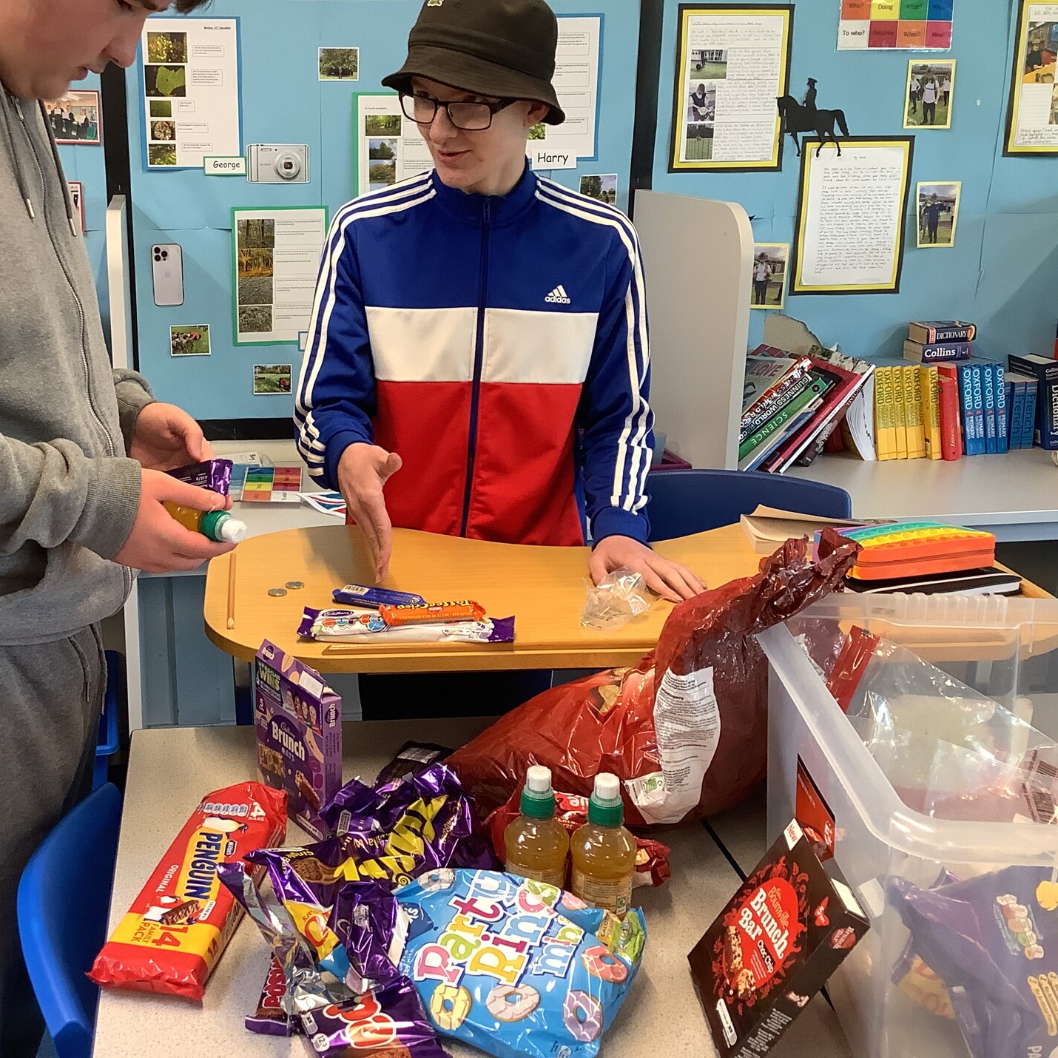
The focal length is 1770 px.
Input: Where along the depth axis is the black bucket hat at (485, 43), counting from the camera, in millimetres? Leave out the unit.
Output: 2393
